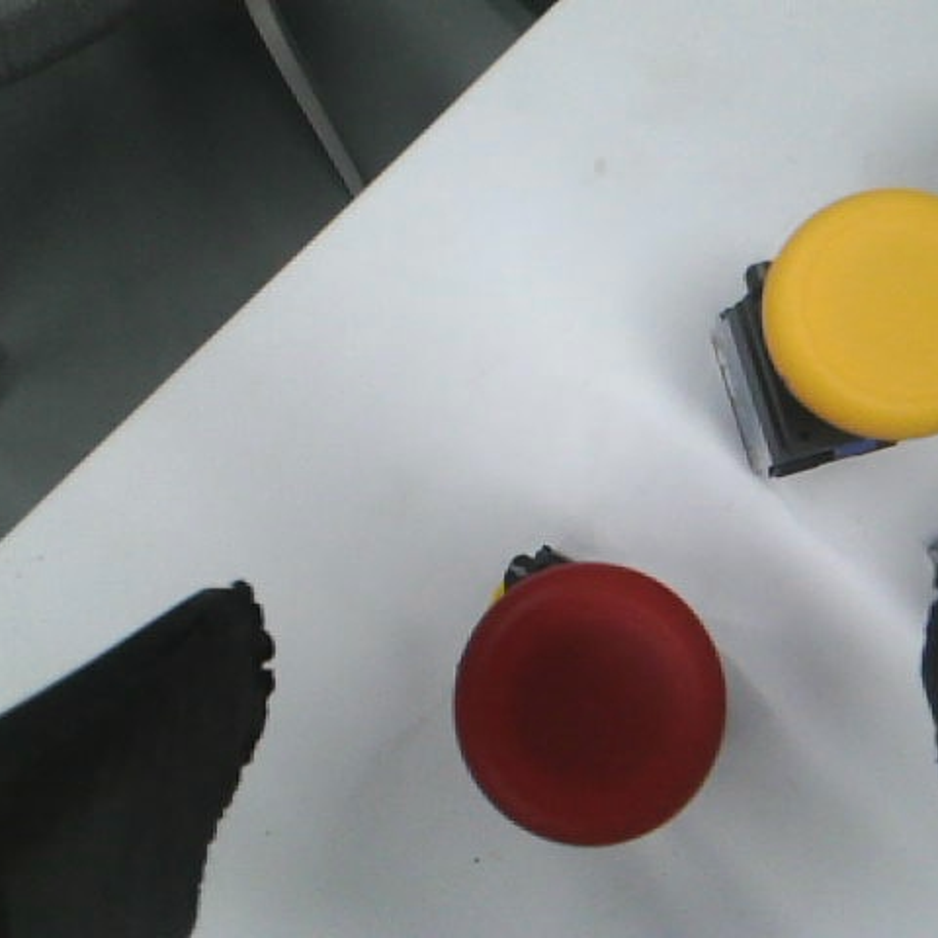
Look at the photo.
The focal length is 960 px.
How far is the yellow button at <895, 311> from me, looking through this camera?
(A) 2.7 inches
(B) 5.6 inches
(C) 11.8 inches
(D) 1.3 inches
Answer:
B
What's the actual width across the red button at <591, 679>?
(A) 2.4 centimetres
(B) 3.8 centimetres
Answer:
B
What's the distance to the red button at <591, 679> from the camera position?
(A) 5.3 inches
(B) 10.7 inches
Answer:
A
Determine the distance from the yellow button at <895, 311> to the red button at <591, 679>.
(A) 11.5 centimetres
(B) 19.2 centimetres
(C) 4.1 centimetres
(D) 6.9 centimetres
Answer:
D
